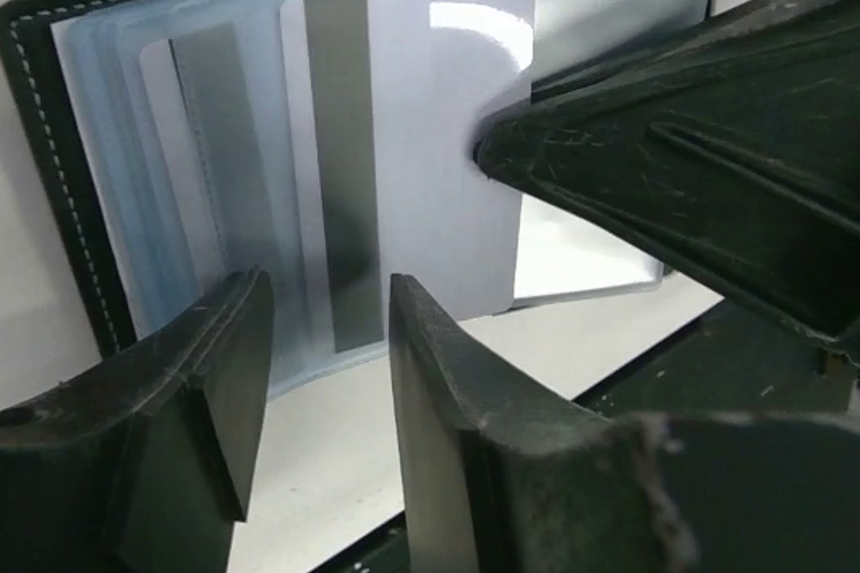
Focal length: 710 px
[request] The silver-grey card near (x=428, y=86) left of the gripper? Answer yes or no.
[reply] no
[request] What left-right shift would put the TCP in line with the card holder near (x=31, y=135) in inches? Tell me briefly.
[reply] Estimate: 2.1 inches to the left.
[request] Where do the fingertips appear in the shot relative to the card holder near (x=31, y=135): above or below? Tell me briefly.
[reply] In the shot, the fingertips are below the card holder near (x=31, y=135).
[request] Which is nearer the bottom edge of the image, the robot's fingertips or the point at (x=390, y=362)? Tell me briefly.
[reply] The point at (x=390, y=362) is nearer the bottom of the image than the robot's fingertips.
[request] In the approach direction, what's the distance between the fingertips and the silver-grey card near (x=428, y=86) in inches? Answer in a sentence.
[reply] The silver-grey card near (x=428, y=86) is 1.4 inches ahead.
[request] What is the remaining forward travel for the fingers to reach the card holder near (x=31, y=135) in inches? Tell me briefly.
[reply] Around 0.3 inches to go.
